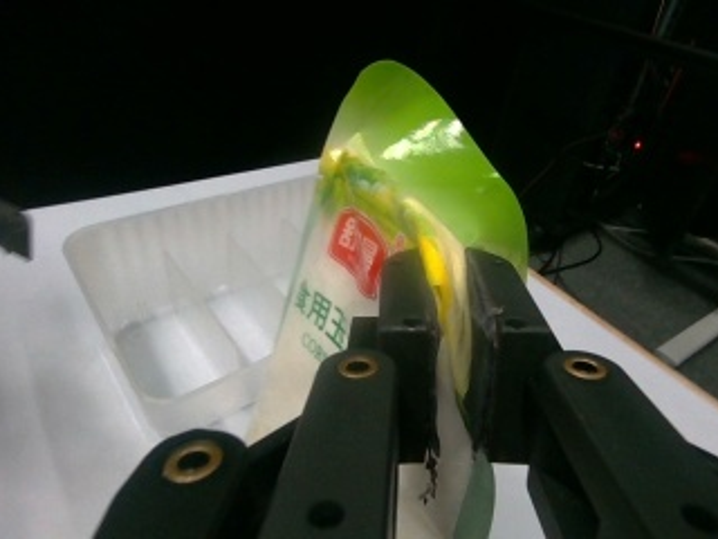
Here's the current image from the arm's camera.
the bag at (413, 192) or the tray at (182, 304) in front = The bag
pixel (564, 492) camera range = 6 centimeters
depth of pixel (254, 221) = 44 centimeters
pixel (492, 324) depth estimate = 8 centimeters
pixel (687, 317) camera range = 155 centimeters
